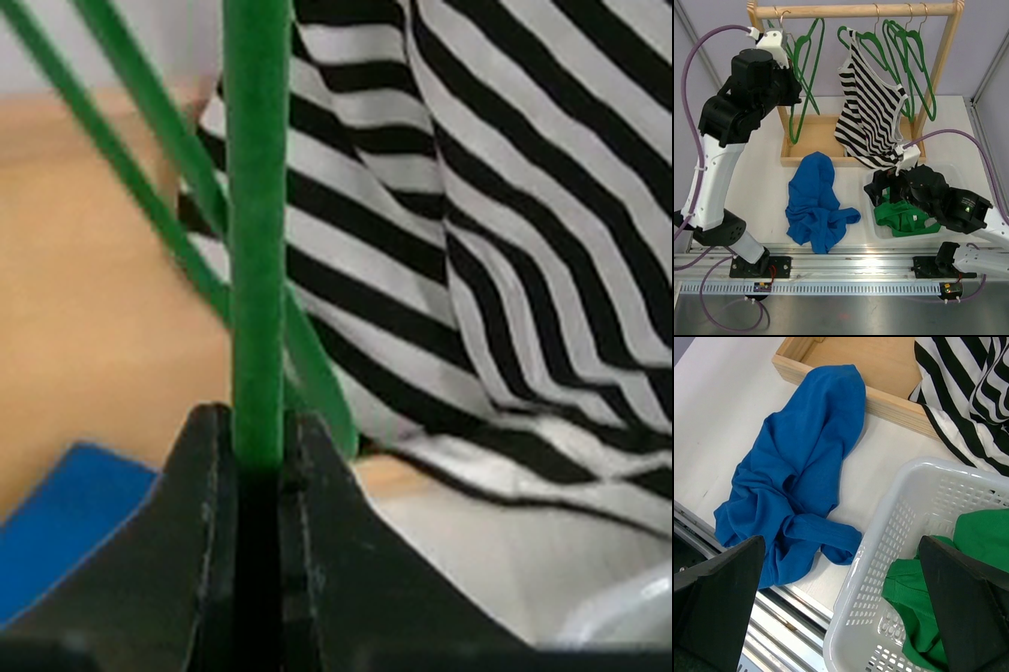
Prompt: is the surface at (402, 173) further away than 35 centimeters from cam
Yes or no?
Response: yes

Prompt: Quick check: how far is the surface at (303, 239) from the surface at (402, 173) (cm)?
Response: 6.5

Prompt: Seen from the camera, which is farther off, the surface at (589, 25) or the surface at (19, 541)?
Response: surface at (19, 541)

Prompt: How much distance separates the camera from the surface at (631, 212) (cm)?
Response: 47.7

